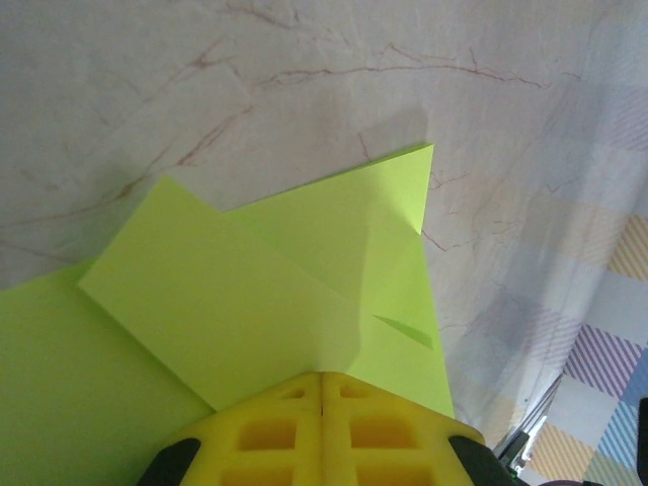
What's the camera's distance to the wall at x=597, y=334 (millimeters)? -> It's about 591mm away.
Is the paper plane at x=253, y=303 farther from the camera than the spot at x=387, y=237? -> no
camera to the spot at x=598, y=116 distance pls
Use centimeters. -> 21cm, roughly.
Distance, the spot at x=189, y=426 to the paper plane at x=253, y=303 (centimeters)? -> roughly 2cm
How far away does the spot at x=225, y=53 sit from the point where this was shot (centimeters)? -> It's roughly 5cm from the lens.
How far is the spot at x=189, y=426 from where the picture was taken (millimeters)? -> The camera is 67mm from the spot at x=189, y=426.
